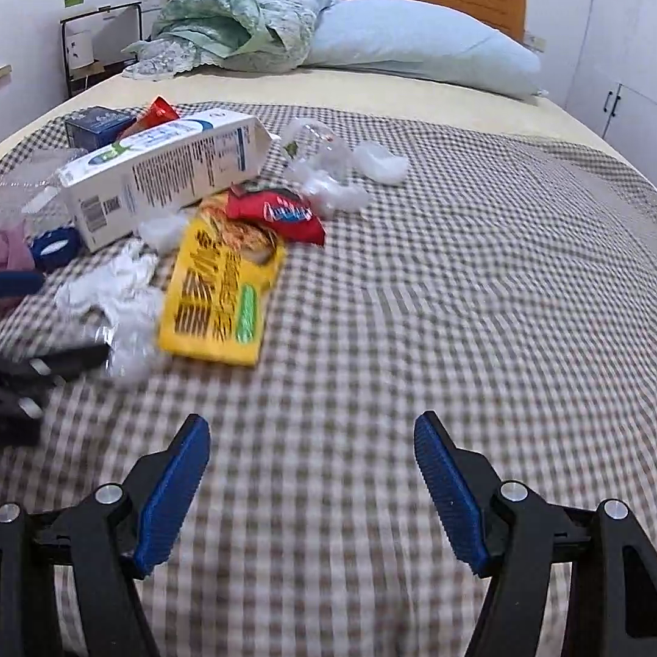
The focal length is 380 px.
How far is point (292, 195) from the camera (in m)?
0.329
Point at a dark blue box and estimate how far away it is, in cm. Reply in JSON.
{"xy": [97, 125], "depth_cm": 36.9}
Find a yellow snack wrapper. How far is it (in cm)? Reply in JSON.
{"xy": [229, 263], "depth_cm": 24.9}
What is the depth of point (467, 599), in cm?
14.4
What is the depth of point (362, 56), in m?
0.940
